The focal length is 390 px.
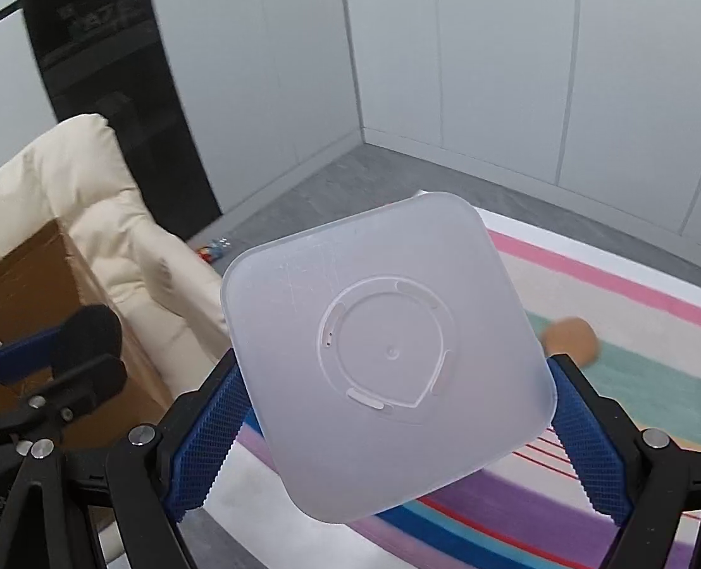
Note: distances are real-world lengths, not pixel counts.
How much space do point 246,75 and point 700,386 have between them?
4.600 feet

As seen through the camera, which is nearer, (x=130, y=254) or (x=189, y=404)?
(x=189, y=404)

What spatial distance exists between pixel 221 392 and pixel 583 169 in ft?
4.239

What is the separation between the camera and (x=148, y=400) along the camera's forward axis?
1.114 ft

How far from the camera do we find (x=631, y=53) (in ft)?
2.282

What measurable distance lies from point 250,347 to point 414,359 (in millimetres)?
45

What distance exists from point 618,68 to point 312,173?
1.221m

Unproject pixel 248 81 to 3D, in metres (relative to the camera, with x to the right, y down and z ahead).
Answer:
(-0.364, -0.675, 1.162)

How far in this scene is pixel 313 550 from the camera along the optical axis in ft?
0.966

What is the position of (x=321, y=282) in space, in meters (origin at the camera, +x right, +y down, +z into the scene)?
(-0.008, -0.001, 0.108)

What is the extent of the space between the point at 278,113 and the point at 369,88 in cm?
42.4

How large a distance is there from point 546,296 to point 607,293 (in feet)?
0.284

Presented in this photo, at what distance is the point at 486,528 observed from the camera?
28.1cm

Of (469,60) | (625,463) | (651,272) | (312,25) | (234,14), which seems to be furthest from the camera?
(312,25)

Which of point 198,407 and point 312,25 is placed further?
point 312,25

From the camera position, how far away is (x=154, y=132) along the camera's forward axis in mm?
1018

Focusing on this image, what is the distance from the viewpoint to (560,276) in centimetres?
45.1

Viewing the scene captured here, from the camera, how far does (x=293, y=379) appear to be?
0.103 m

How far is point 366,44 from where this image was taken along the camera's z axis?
1.325 meters

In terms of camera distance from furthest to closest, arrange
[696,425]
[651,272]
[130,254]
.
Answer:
[130,254], [651,272], [696,425]

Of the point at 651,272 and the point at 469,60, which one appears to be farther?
the point at 469,60

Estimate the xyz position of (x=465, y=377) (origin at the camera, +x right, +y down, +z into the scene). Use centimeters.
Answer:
(3.1, 2.6, 10.2)

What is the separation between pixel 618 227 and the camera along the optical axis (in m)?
1.074
